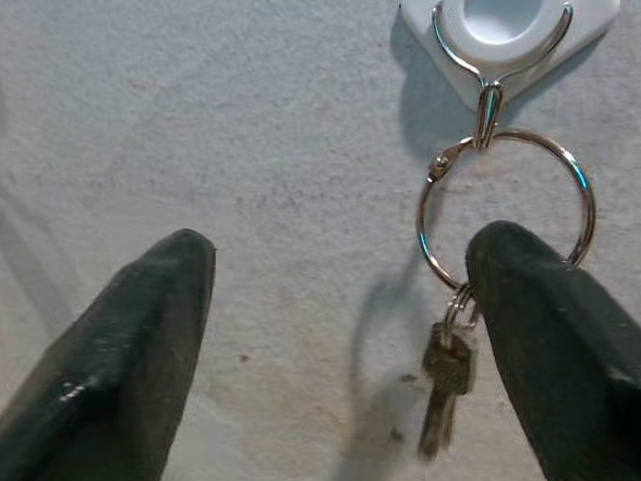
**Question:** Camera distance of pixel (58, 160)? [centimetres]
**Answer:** 18.8cm

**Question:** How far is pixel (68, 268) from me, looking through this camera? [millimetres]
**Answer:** 202mm

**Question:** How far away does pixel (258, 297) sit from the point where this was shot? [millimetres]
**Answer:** 164mm

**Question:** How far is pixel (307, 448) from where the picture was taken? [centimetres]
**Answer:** 17.4cm

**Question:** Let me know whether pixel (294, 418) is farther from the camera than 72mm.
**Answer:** yes

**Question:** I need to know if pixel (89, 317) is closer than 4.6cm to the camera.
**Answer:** no

